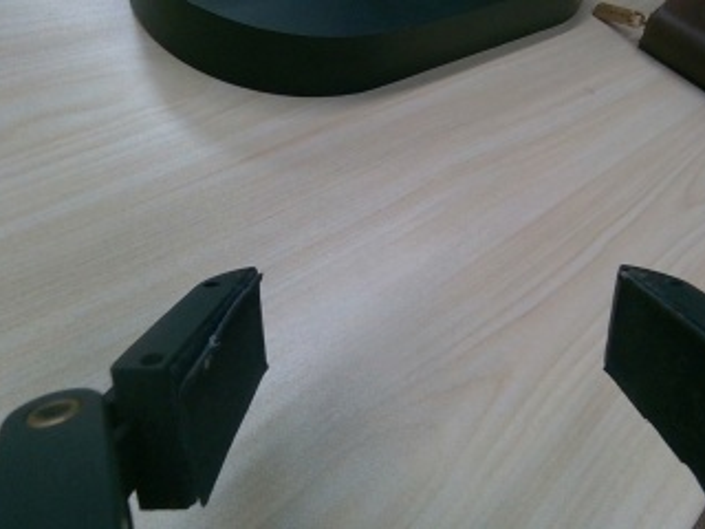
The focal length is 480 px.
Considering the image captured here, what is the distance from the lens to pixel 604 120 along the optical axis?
240 mm

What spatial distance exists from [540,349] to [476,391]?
0.030m

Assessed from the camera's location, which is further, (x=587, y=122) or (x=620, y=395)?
(x=587, y=122)

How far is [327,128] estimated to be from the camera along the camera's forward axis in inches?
7.99

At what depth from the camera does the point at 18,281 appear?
0.149 metres

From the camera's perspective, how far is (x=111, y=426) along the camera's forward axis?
0.066 m

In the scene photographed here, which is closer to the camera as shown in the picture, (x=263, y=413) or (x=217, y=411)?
(x=217, y=411)

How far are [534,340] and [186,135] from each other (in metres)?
0.151

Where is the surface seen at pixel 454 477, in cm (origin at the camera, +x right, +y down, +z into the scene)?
(3.0, 6.2, 13.6)

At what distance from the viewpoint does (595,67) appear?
0.266 m

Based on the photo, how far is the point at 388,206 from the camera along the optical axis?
186mm

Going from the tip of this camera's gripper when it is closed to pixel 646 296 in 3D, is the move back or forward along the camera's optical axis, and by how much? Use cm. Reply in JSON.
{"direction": "back", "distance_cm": 3.0}

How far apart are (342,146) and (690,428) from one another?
159 mm

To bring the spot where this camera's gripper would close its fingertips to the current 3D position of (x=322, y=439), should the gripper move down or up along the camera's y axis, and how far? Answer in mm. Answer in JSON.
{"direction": "down", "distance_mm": 42}

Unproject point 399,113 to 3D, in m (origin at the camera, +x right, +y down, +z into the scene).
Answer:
(0.022, -0.068, 0.216)

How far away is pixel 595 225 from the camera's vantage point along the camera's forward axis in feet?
0.651

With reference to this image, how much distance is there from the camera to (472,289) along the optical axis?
0.563 feet

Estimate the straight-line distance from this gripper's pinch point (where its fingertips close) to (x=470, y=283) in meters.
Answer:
0.065

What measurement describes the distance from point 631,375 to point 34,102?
0.212 m

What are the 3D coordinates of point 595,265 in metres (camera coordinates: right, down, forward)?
(0.099, 0.000, 0.187)

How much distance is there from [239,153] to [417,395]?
11.3cm

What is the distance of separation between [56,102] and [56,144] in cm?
2.1

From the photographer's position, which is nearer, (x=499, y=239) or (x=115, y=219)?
(x=115, y=219)

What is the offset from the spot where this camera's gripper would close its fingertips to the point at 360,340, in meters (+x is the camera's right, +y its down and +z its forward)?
(-0.016, 0.017, 0.042)

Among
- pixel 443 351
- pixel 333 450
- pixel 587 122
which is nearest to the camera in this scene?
pixel 333 450

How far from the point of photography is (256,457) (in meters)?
0.132

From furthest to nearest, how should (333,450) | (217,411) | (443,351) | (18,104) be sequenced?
(18,104) > (443,351) > (333,450) > (217,411)
